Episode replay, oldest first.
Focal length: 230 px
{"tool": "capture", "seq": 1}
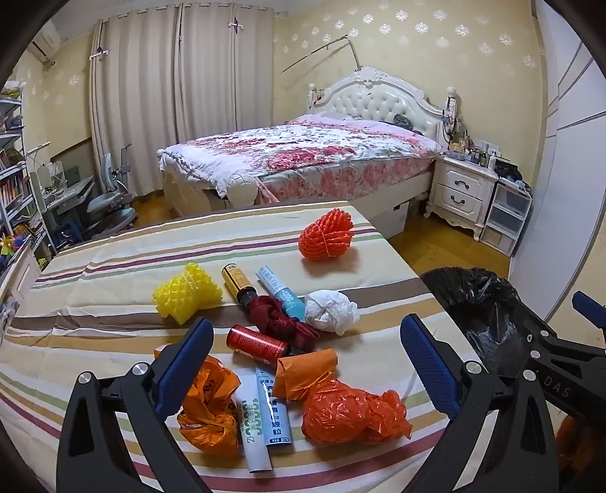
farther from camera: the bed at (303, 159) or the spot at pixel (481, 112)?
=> the spot at pixel (481, 112)
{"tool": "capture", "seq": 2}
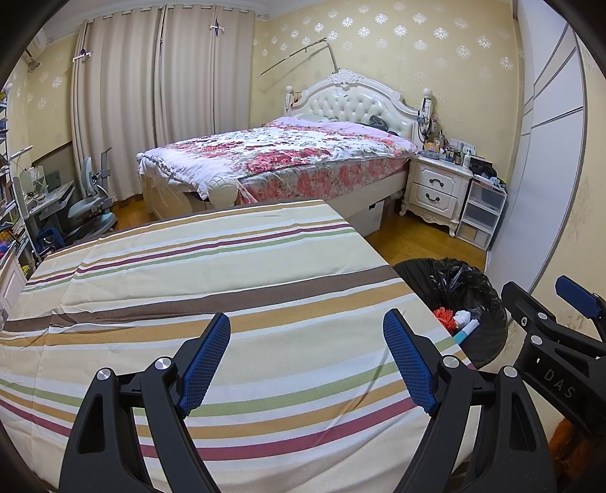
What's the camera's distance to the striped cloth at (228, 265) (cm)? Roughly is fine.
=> 31 centimeters
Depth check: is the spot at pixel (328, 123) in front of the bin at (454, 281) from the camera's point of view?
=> no
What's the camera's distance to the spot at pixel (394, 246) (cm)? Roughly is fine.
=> 152 centimeters
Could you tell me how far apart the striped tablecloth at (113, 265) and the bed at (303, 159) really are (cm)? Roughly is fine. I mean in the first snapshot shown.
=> 72 centimeters
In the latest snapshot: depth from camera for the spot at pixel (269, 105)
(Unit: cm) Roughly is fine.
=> 290 centimeters
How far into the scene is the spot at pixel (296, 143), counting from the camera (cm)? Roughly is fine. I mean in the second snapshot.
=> 122 centimeters
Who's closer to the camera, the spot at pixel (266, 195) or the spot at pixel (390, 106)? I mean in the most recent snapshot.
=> the spot at pixel (266, 195)
